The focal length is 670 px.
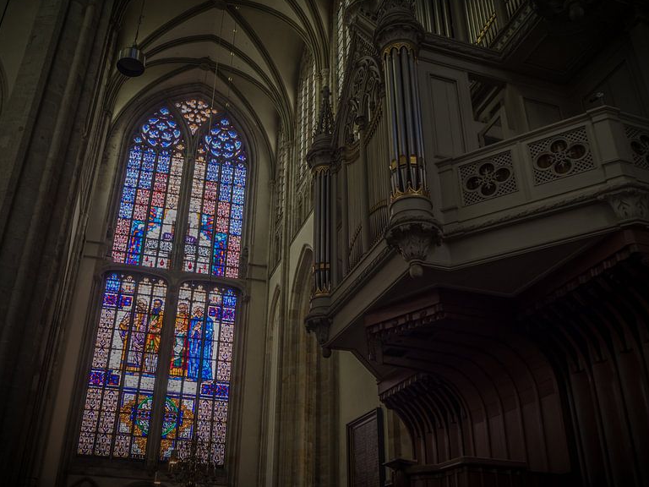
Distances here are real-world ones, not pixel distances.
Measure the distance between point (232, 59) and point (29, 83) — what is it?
486 inches

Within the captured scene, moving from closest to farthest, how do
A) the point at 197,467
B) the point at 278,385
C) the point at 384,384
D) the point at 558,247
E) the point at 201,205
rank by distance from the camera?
1. the point at 558,247
2. the point at 384,384
3. the point at 197,467
4. the point at 278,385
5. the point at 201,205

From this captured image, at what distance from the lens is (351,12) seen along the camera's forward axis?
49.7ft

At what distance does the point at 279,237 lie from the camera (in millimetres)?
19950

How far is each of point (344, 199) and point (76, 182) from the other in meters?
4.24

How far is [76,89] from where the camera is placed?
10.2 meters

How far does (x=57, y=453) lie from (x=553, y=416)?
43.1 feet

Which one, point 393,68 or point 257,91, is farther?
point 257,91

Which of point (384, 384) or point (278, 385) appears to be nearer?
point (384, 384)

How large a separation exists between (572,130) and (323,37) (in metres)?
12.2

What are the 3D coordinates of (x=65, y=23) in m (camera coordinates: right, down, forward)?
(-4.04, -3.43, 10.47)

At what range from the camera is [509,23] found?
9.03 m

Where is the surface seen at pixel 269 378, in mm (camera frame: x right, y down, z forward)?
(-1518, 3695, 18438)

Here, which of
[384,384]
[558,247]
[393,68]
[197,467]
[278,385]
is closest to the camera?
[558,247]

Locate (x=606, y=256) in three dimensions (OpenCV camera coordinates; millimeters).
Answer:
(2686, 125, 6417)

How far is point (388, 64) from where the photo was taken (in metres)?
8.41

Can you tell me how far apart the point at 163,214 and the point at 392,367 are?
514 inches

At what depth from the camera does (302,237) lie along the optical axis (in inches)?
675

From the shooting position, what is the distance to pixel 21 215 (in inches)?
343

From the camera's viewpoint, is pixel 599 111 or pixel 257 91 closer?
pixel 599 111

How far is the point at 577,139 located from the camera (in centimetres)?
688

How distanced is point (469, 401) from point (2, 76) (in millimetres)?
8064

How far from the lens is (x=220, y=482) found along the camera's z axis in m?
17.7
